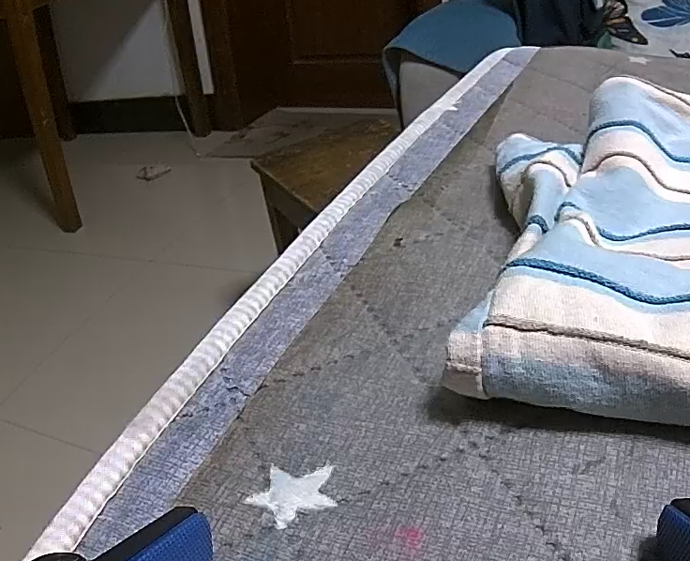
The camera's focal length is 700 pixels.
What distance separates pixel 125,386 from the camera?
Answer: Depth: 1.30 metres.
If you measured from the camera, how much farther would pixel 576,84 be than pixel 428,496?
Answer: Depth difference is 0.28 metres.
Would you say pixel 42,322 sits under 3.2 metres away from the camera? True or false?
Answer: true
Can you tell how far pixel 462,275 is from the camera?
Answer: Looks like 0.27 metres.
